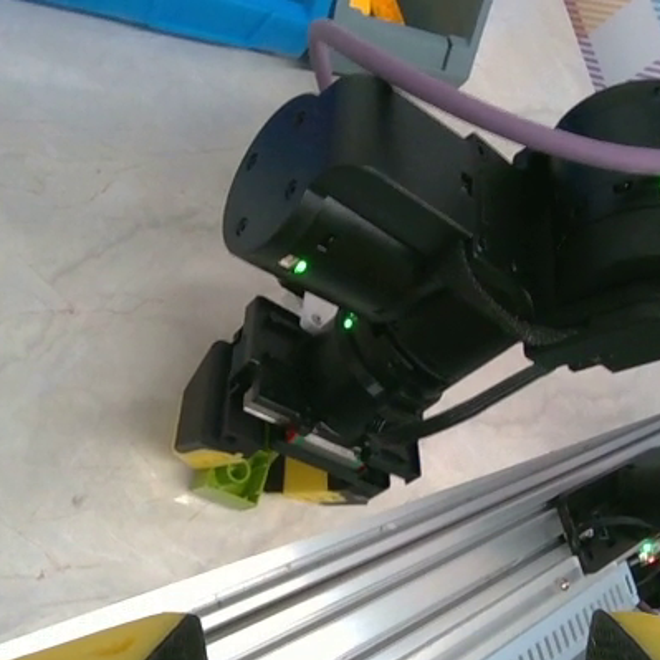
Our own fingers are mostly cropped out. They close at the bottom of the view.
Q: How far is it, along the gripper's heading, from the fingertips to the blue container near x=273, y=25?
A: approximately 41.7 cm
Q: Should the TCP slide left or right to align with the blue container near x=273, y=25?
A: left
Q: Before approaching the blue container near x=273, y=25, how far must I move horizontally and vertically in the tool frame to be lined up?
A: left by 7.6 cm, up by 10.7 cm
